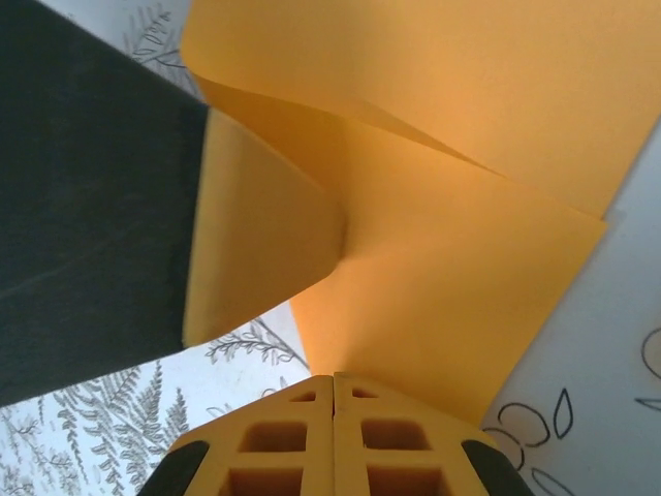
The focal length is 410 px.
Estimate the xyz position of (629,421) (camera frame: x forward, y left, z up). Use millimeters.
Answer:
(67, -50, -29)

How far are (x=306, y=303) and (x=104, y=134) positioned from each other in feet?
0.196

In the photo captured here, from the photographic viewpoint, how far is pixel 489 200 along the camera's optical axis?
7.4 centimetres

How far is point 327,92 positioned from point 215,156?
40mm

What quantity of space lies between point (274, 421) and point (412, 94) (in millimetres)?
66

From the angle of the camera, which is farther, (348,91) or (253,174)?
(348,91)

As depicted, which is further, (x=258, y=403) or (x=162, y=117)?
(x=258, y=403)

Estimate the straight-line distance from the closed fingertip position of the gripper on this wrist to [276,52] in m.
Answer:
0.081

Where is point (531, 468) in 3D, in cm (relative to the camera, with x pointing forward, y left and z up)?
(7.7, -3.8, -4.2)

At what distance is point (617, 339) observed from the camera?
0.067m

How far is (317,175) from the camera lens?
3.66 inches

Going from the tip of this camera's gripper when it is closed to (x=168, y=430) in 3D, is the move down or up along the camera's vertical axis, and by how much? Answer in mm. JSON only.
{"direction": "down", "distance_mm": 31}

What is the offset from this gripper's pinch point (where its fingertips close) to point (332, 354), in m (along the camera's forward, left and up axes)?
(0.004, 0.000, 0.008)

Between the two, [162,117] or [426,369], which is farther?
[426,369]

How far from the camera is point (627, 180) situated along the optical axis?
63 mm

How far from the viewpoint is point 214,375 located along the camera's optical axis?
12.5 cm

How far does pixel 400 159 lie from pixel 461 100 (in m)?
0.016

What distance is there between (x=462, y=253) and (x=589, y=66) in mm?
37

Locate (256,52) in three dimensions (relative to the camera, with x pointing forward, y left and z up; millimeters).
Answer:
(98, 18, 47)

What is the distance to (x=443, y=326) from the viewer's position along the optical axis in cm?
8.2

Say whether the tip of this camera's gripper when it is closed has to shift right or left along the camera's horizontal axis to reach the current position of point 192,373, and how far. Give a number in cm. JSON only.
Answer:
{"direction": "left", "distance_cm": 4.5}

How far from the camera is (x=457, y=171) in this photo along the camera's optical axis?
7.7cm

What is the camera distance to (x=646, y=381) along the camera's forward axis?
0.065 meters

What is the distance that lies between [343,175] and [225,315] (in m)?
0.042

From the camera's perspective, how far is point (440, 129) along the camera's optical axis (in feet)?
0.254
